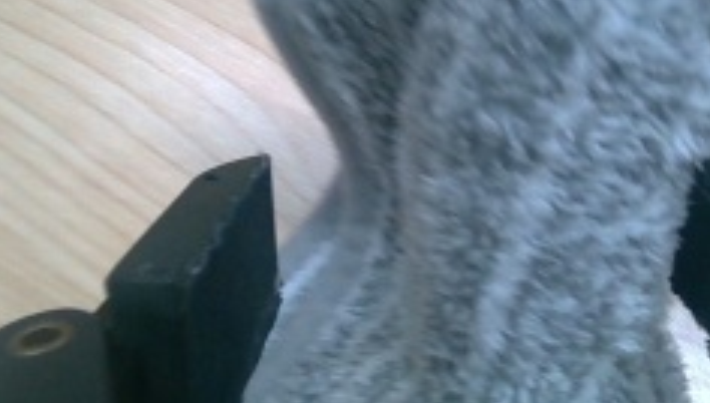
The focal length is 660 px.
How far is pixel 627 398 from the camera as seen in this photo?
0.244ft

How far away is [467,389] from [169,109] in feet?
0.40

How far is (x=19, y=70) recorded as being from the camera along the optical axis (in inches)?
7.08

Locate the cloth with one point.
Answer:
[537,28]

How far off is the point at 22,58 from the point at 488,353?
0.16 metres

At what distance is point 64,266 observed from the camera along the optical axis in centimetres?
15.9

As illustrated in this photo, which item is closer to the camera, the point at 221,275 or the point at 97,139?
the point at 221,275

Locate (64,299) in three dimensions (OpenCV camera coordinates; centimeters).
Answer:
(-6.5, 2.2, 15.6)

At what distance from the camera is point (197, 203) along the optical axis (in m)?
0.09

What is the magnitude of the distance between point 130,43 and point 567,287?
14.6 centimetres

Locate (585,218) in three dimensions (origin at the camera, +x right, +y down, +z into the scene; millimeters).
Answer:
(25, 2, 69)

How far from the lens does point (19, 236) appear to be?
16.3cm

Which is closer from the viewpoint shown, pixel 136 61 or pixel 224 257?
pixel 224 257

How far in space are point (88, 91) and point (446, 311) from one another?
13.4 cm

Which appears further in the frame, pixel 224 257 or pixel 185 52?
pixel 185 52

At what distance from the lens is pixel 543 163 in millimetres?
68

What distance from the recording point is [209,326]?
7.4cm

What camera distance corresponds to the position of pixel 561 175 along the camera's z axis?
2.69 inches
